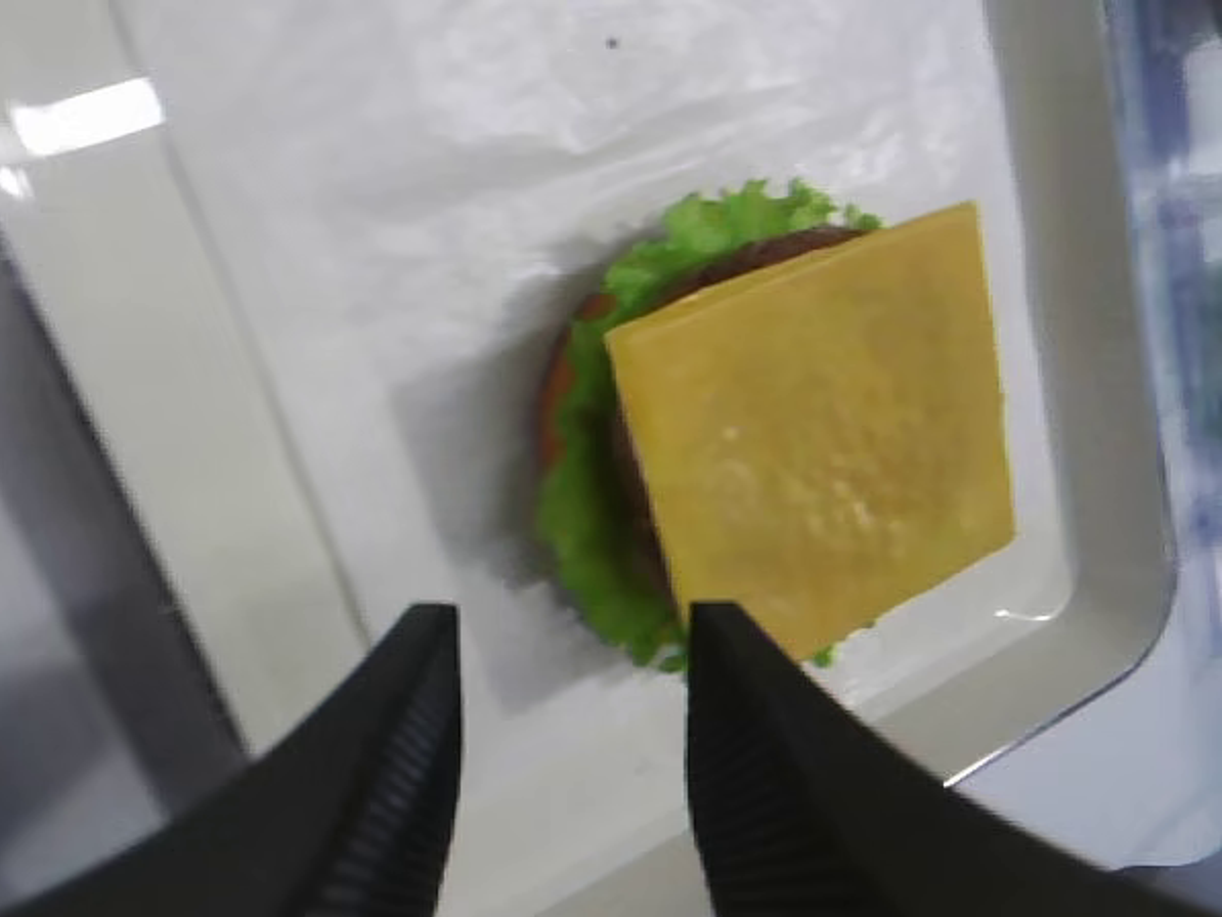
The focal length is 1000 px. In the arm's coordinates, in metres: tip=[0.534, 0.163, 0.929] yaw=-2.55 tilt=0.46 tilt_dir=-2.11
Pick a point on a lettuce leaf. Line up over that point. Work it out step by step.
Lettuce leaf: at (582, 520)
Spot straight below the gripper: (366, 494)
Error right in the picture ~ 0.039 m
Error up in the picture ~ -0.005 m
Picture right, in the arm's axes = (cos(yaw), sin(yaw)) = (cos(-2.55), sin(-2.55)) = (-0.830, -0.558)
Picture up, in the arm's axes = (-sin(yaw), cos(yaw)) = (0.558, -0.830)
Move = error right * picture right + error up * picture up = 0.039 * (-0.830, -0.558) + (-0.005) * (0.558, -0.830) = (-0.035, -0.018) m
New position = tip + move = (0.534, 0.163) + (-0.035, -0.018) = (0.499, 0.145) m
Distance to move = sqrt((-0.035)**2 + (-0.018)**2) = 0.039 m
Lined up before moving (within 0.02 m)? 0.039 >= 0.02, so no
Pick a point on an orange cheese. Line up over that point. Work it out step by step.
Orange cheese: at (815, 400)
Spot straight below the gripper: (366, 494)
Error right in the picture ~ 0.079 m
Error up in the picture ~ 0.022 m
Picture right, in the arm's axes = (cos(yaw), sin(yaw)) = (cos(-2.55), sin(-2.55)) = (-0.830, -0.558)
Picture up, in the arm's axes = (-sin(yaw), cos(yaw)) = (0.558, -0.830)
Move = error right * picture right + error up * picture up = 0.079 * (-0.830, -0.558) + 0.022 * (0.558, -0.830) = (-0.053, -0.062) m
New position = tip + move = (0.534, 0.163) + (-0.053, -0.062) = (0.481, 0.101) m
Distance to move = sqrt((-0.053)**2 + (-0.062)**2) = 0.082 m
Lined up before moving (within 0.02 m)? 0.082 >= 0.02, so no
